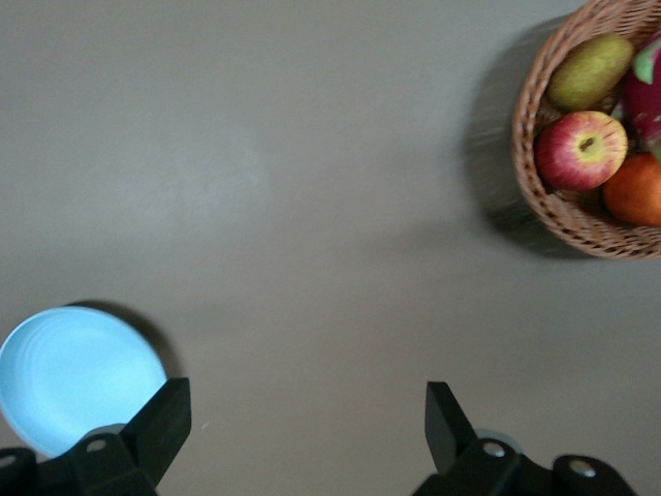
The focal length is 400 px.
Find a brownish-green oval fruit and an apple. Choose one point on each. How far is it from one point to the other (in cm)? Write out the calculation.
Brownish-green oval fruit: at (595, 66), depth: about 33.6 cm
Apple: at (581, 147), depth: about 35.4 cm
Offset in the image plane: about 6.4 cm
Depth offset = 35.4 - 33.6 = 1.8 cm
Straight-line distance = sqrt(offset in the image plane^2 + depth offset^2) = sqrt(6.4^2 + 1.8^2) = 6.6 cm
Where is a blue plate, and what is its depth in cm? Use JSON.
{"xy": [79, 371], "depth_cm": 47.3}
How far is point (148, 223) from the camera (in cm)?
44.1
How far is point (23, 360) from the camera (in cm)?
46.4
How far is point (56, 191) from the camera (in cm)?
43.5
